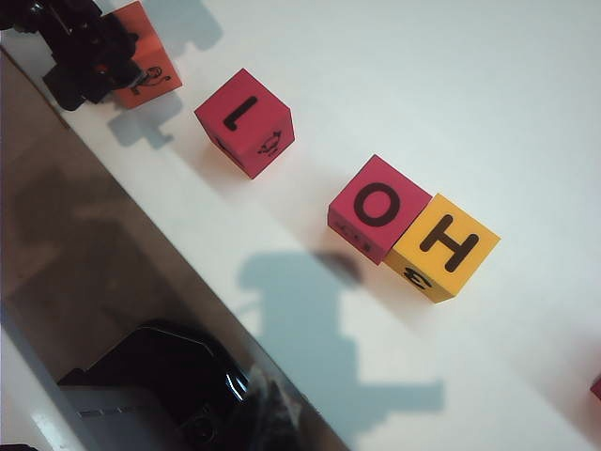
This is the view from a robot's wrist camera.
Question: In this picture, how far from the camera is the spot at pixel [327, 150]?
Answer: ~355 mm

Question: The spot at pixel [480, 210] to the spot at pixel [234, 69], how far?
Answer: ~241 mm

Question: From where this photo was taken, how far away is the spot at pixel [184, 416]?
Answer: ~878 mm

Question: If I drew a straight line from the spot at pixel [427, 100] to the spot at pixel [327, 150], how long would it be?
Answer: ~97 mm

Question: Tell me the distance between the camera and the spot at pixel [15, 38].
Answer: ~399 mm

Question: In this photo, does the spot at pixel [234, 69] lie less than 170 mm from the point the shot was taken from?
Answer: no

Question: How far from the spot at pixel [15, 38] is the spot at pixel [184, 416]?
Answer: ~743 mm

